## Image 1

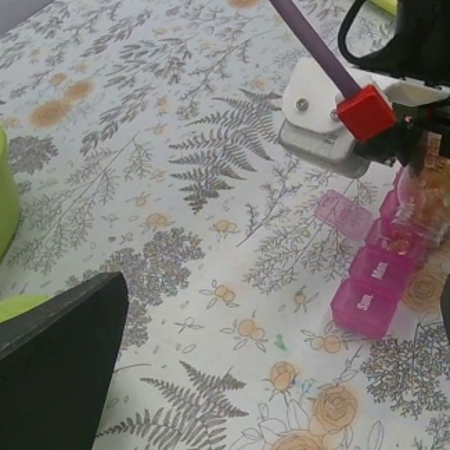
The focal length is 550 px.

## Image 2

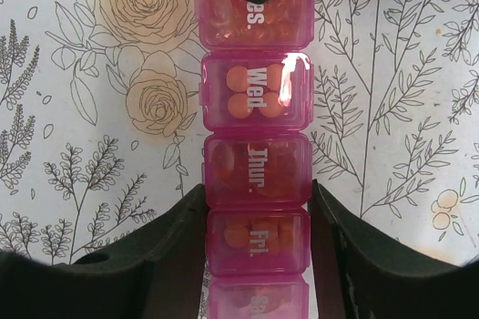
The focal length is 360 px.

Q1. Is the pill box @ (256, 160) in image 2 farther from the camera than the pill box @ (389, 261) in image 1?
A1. No.

